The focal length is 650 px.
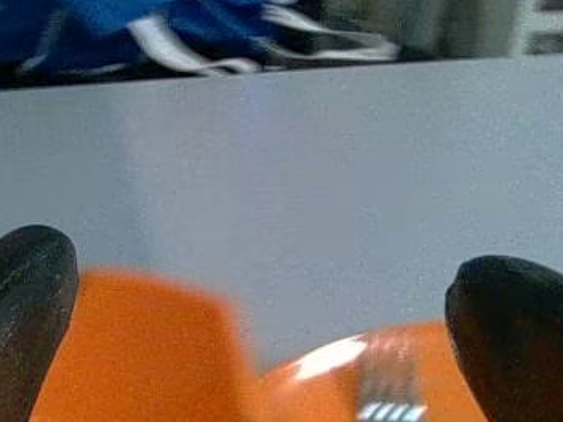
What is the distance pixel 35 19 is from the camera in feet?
2.44

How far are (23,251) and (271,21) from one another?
0.84m

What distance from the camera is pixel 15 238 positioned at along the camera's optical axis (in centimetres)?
8.9

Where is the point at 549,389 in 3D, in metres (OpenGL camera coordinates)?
(0.032, -0.022, -0.082)

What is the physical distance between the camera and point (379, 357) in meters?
0.29

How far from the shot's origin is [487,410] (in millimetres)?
97

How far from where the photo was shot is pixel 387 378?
0.28 m

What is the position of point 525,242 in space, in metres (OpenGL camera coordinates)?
(0.151, -0.020, -0.426)

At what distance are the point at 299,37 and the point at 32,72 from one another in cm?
35.2

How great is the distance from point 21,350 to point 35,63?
0.76 metres

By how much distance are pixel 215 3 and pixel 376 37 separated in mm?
218

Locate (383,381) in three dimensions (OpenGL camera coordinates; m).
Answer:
(0.041, -0.071, -0.275)

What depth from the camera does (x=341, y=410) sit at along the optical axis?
271mm

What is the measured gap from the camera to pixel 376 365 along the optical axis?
0.933 ft

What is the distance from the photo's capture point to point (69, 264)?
0.10 m

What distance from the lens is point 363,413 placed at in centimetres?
26.7
